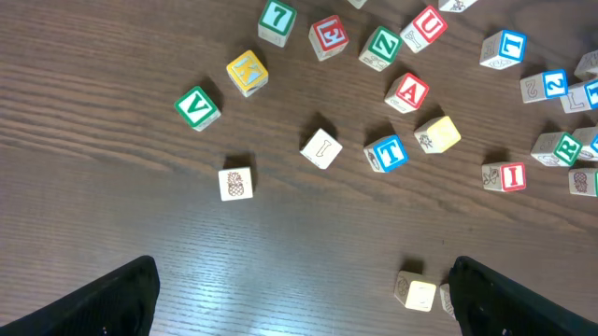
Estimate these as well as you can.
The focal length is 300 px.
- If I drag the yellow-topped cube located at 248,73 straight toward the yellow block located at 443,133, which way does it move in the image, right or left?
= right
- Approaching the yellow block located at 443,133 to sweep it over to the yellow-topped cube located at 248,73: come at it from the left or right, in camera terms?
= right
- If someone viewed this photo upside down, would the pineapple block located at 235,185 look lower than the yellow-topped cube located at 248,73 to them?
= no
